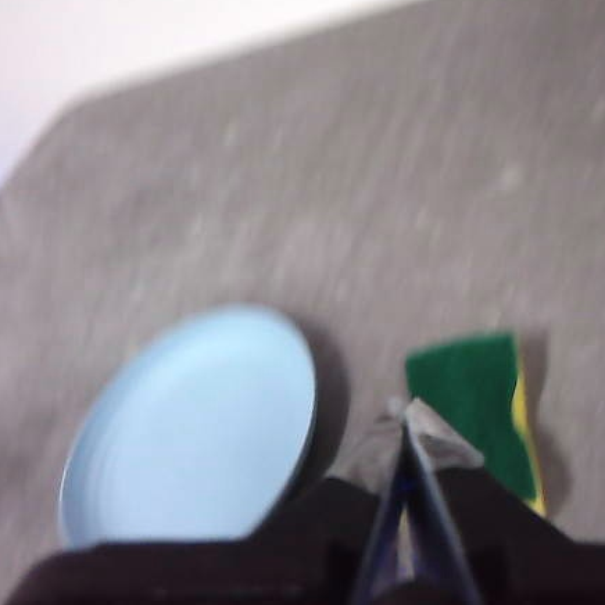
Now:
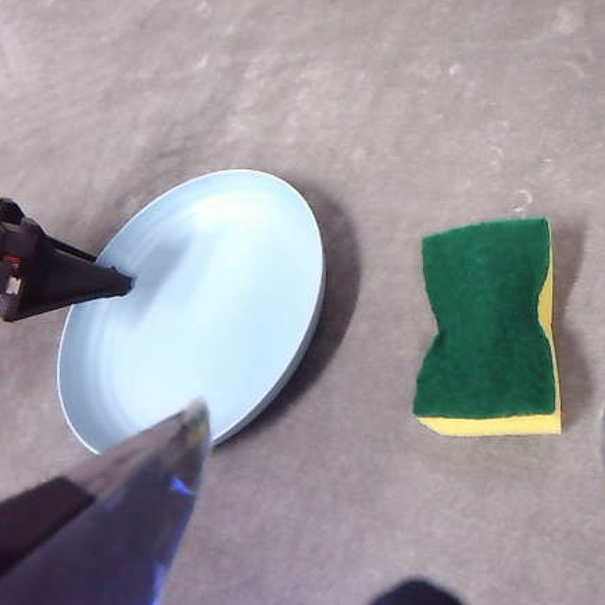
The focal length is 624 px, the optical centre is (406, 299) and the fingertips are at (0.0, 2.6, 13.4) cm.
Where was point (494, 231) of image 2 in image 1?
[468, 345]
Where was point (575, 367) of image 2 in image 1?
[553, 460]
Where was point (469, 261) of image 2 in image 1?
[448, 372]
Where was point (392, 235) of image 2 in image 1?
[377, 357]
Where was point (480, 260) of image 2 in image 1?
[458, 371]
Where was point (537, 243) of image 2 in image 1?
[506, 353]
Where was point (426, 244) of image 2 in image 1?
[409, 361]
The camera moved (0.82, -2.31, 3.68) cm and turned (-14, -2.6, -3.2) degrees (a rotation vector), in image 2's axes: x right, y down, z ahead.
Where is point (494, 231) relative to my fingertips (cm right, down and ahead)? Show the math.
Match in image 1: (468, 345)
Lens distortion: small
Without the rotation = (468, 345) rotated by (14, 2.6, 3.2) degrees = (499, 196)
Parallax in y = 196 - 231 = -35 px
Pixels from centre = 196 - 299 = -103 px
Depth = (focal length * move down - pixels from centre * move ahead) / parallax = (624 * (-2.31) - (-103) * 3.68) / (-35) = (-1441.44 - (-379.04)) / (-35) = -1062.4 / (-35) = 30.4 cm
Right of the camera = (x - centre x) * depth / focal length = (494 - 406) * 30.4 / 624 = 4.3 cm
Down from the camera = (y - centre y) * depth / focal length = (231 - 299) * 30.4 / 624 = -3.3 cm
Offset = (right, down, depth) - fingertips = (4.3, -3.3, 30.4) - (0.0, 2.6, 13.4) = (4.3, -5.9, 17.0) cm
Is that point where the fingertips would close? no
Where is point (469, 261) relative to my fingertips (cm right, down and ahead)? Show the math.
Match in image 1: (448, 372)
Lens distortion: small
Without the rotation = (448, 372) rotated by (14, 2.6, 3.2) degrees = (477, 222)
Parallax in y = 222 - 261 = -39 px
Pixels from centre = 222 - 299 = -77 px
Depth = (focal length * move down - pixels from centre * move ahead) / parallax = (624 * (-2.31) - (-77) * 3.68) / (-39) = (-1441.44 - (-283.36)) / (-39) = -1158.08 / (-39) = 29.7 cm
Right of the camera = (x - centre x) * depth / focal length = (469 - 406) * 29.7 / 624 = 3.0 cm
Down from the camera = (y - centre y) * depth / focal length = (261 - 299) * 29.7 / 624 = -1.8 cm
Offset = (right, down, depth) - fingertips = (3.0, -1.8, 29.7) - (0.0, 2.6, 13.4) = (3.0, -4.4, 16.3) cm
Is that point where the fingertips would close? no
